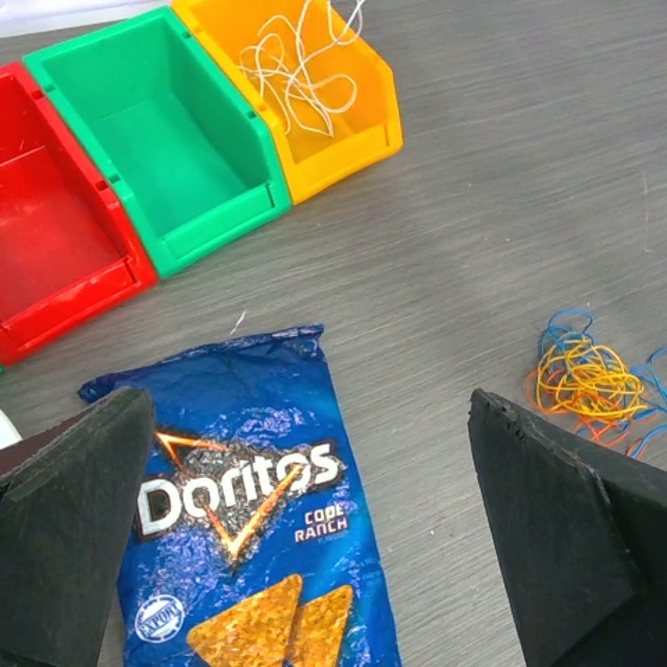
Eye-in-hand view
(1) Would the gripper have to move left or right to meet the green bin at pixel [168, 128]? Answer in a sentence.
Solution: The green bin at pixel [168, 128] is positioned to the gripper's left.
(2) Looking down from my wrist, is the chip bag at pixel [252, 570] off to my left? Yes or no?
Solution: yes
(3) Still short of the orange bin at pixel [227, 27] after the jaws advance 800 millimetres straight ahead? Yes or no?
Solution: no
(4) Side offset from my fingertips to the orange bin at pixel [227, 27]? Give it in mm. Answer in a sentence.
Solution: To be in line with the orange bin at pixel [227, 27], the fingertips should slide 76 millimetres left.
